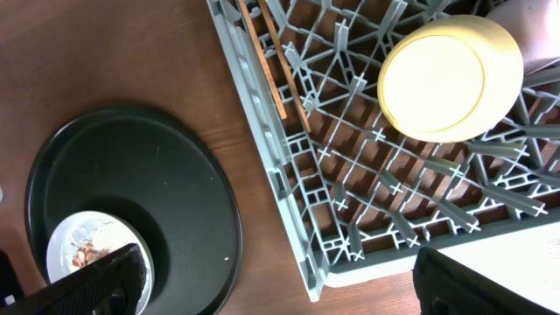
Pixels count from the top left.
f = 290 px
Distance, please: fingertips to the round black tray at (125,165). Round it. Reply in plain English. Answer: Distance from the fingertips to the round black tray: 16 inches.
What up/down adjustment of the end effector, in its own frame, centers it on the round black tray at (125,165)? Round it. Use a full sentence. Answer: It's 5 inches down in the gripper's frame.
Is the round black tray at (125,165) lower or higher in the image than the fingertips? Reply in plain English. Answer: The round black tray at (125,165) is higher in the image.
